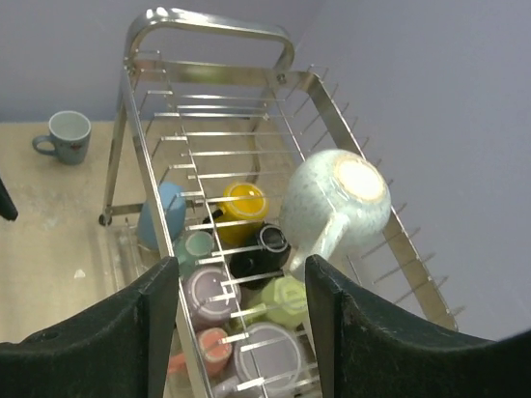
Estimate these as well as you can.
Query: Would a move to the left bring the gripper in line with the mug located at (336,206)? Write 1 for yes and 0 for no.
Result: 0
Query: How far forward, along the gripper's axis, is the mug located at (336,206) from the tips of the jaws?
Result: Roughly 124 mm ahead of the tips.
